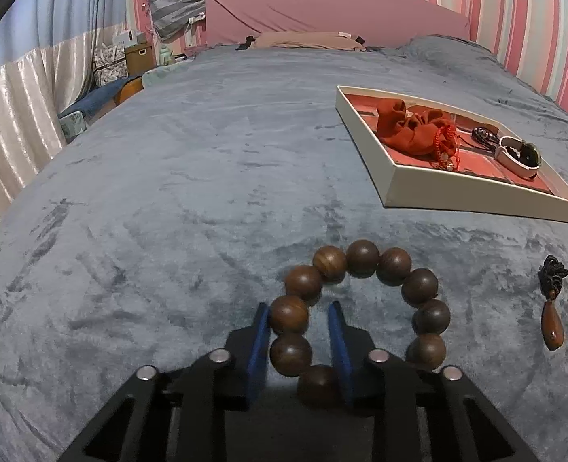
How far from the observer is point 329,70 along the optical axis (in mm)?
577

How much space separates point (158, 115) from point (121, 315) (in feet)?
1.21

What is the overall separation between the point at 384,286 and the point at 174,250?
131 mm

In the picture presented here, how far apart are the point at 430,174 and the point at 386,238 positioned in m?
0.06

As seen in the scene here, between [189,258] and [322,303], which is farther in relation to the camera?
[189,258]

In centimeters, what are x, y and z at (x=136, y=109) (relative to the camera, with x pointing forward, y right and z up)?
(42.5, -32.1, 26.6)

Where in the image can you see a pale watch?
(518,160)

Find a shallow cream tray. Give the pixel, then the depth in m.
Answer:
[475,199], 0.156 m

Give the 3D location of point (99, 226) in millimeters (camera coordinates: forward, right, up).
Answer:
(171, -158, 6)

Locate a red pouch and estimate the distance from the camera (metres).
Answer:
[410, 132], 0.216 metres

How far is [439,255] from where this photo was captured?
138 mm

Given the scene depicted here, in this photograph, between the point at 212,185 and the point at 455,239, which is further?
the point at 212,185

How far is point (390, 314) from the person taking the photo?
0.380 ft

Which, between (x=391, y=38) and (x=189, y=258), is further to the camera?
(x=391, y=38)

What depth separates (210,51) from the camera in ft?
3.79

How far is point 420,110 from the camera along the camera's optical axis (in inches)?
12.54

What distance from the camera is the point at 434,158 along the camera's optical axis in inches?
8.41

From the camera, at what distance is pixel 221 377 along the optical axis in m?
0.07

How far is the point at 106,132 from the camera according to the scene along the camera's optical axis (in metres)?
0.35

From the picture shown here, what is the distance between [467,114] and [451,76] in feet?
2.66
